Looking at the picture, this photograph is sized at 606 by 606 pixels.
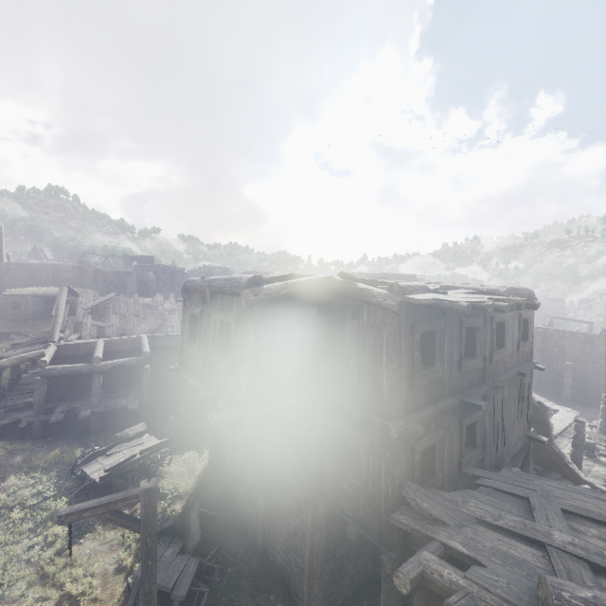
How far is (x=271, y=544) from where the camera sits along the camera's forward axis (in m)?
9.62

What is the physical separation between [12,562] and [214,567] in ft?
18.7

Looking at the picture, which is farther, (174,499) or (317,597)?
(174,499)

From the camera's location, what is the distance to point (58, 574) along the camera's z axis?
859cm

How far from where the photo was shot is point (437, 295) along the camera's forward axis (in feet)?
21.4

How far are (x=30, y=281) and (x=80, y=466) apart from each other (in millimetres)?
39494

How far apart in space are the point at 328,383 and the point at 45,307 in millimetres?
45183

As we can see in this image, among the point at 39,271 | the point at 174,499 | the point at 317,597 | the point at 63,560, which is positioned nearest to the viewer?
the point at 317,597

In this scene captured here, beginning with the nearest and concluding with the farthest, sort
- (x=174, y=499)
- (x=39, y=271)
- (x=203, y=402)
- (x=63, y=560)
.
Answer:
1. (x=63, y=560)
2. (x=174, y=499)
3. (x=203, y=402)
4. (x=39, y=271)

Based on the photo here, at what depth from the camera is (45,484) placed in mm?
11508

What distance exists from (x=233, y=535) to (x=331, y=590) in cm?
393

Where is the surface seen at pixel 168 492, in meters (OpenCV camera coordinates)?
(-5.35, 7.53, 12.02)

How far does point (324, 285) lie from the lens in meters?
8.08

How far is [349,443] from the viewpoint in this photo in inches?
418

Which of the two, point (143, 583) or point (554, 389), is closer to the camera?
point (143, 583)

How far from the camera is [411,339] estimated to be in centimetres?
681

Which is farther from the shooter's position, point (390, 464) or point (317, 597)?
point (317, 597)

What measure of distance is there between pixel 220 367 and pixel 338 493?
14.3 feet

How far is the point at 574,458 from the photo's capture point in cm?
1755

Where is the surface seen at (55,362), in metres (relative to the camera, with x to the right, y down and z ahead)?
(-13.64, 3.26, 16.69)

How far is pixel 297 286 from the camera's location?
7.54m

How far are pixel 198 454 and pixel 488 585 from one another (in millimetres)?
13416

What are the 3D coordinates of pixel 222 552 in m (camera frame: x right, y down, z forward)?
(-2.65, 8.16, 9.91)
